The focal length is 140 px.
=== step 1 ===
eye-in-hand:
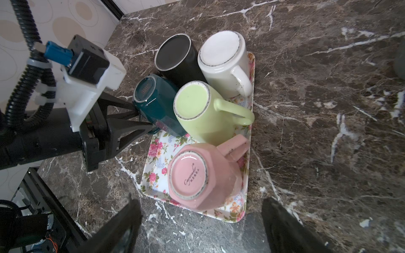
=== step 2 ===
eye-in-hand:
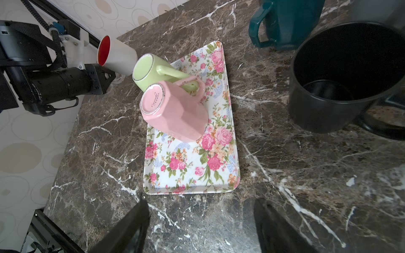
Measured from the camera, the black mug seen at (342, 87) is 7.6 in away.
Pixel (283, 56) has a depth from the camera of 9.9 in.
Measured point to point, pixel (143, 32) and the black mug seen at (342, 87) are 23.6 in apart.
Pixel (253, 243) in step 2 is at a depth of 7.9 in.
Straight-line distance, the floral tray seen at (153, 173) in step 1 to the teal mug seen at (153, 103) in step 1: 6.2 in.
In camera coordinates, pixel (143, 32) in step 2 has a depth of 20.9 in.
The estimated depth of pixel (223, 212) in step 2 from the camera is 9.1 in.
